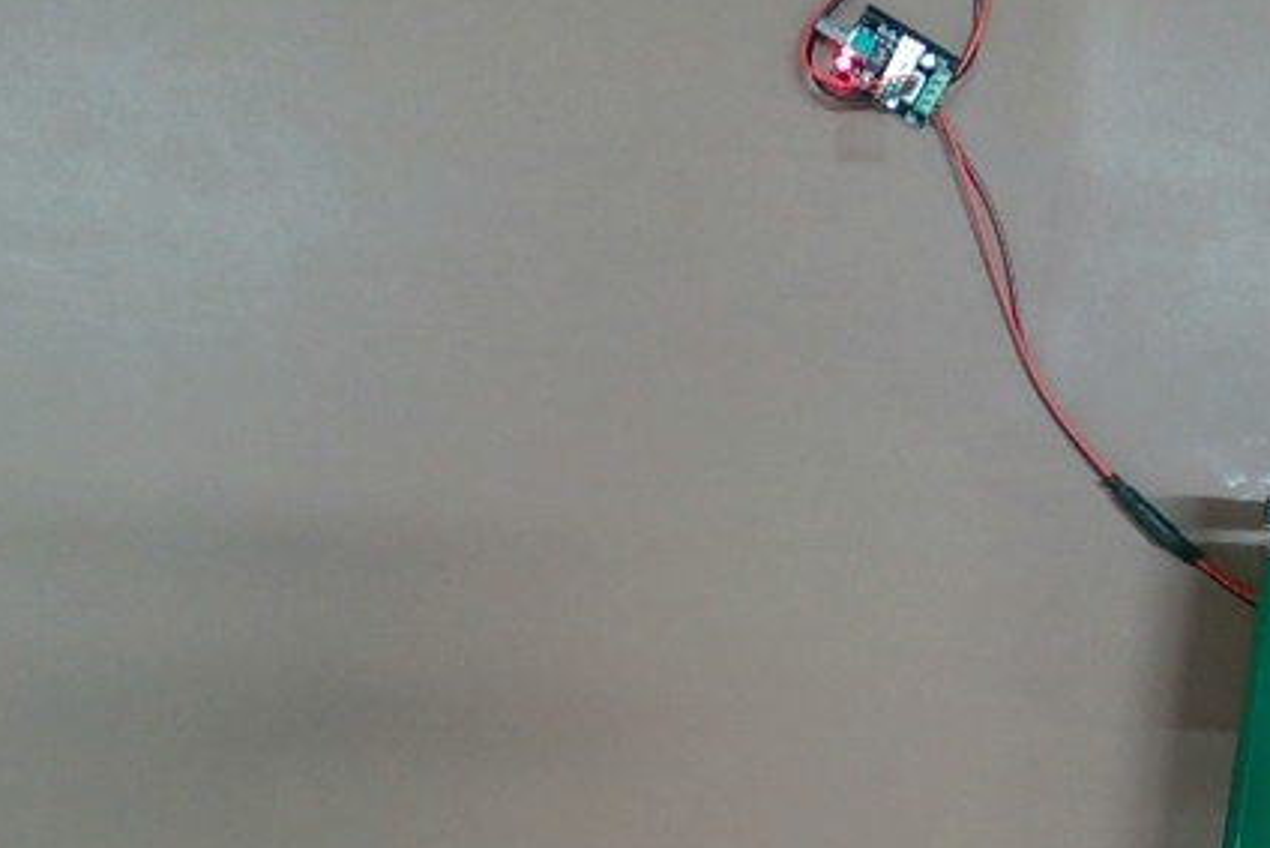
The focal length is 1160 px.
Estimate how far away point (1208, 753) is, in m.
0.587
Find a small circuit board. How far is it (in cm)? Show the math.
Pixel: (888, 64)
Edges: (819, 27), (942, 96)
Span in the image = √((942 - 819)² + (96 - 27)²) = 141 px
Actual span ≈ 6.4 cm
Depth = focal length × actual span / span in the image = 1160 × 6.4 / 141 = 52.7 cm
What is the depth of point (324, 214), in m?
0.543
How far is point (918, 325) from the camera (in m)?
0.551
